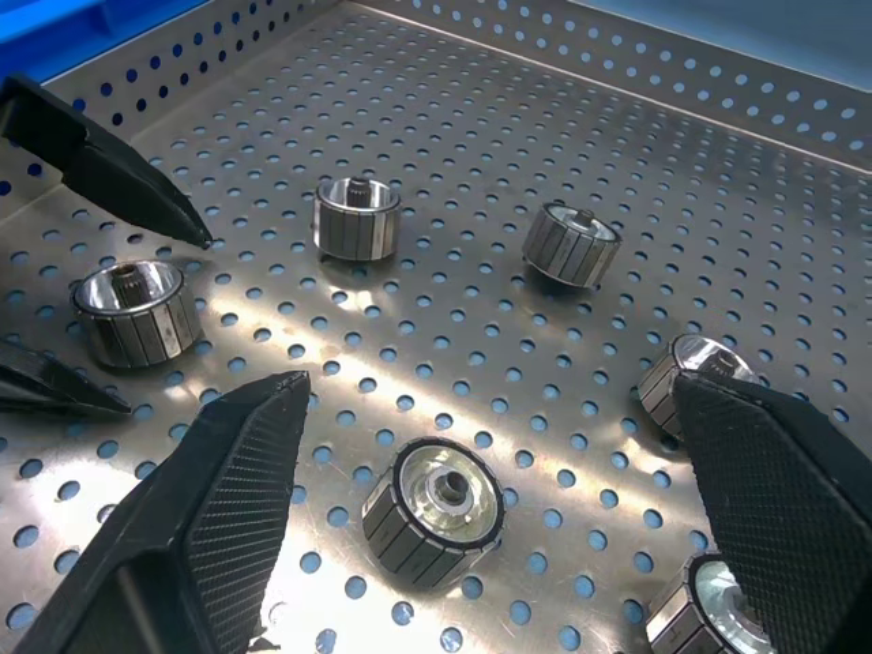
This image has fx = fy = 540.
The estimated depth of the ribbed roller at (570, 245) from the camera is two hundred forty millimetres.
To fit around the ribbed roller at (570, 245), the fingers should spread forty millimetres.
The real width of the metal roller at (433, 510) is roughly forty-five millimetres.
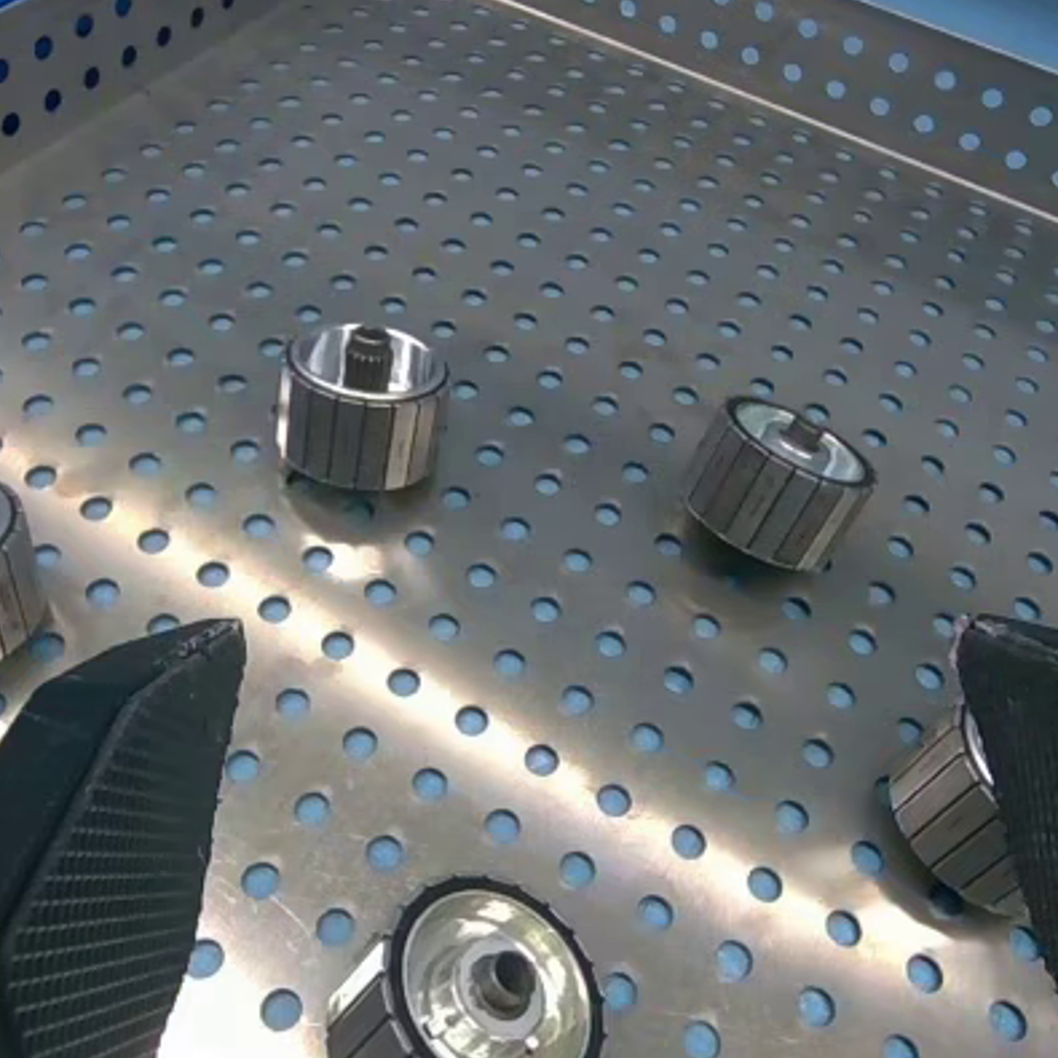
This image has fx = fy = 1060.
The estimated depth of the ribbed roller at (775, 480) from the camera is two hundred forty-three millimetres.
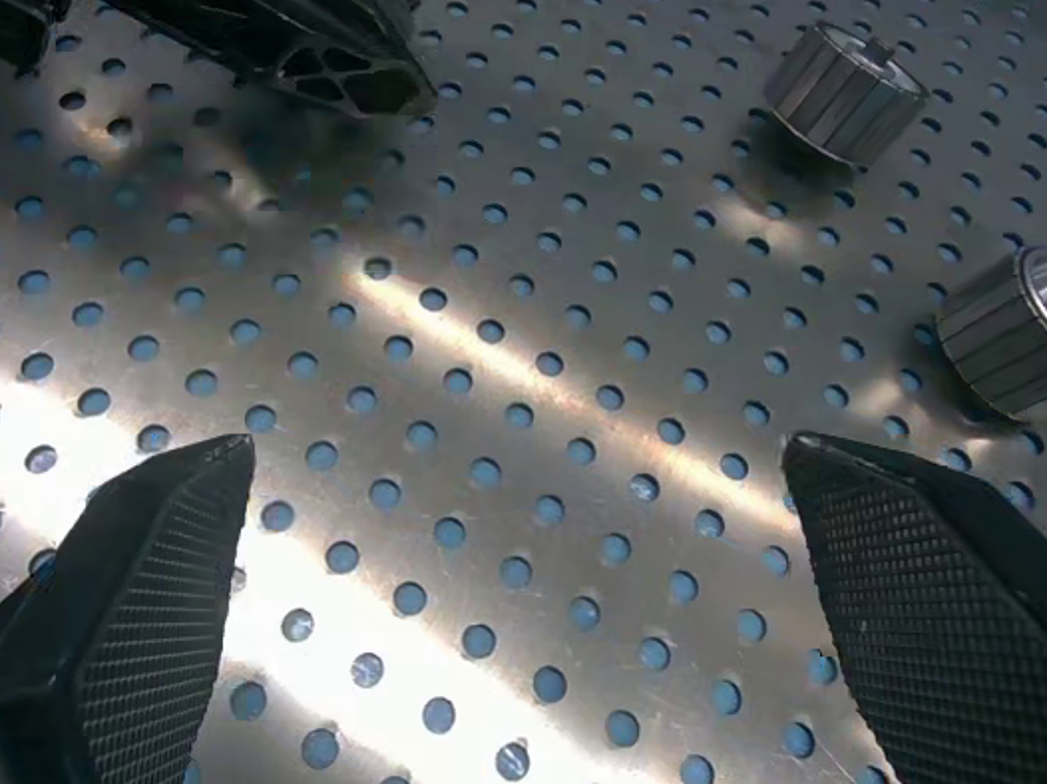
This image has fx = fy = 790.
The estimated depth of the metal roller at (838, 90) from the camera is two hundred eight millimetres.
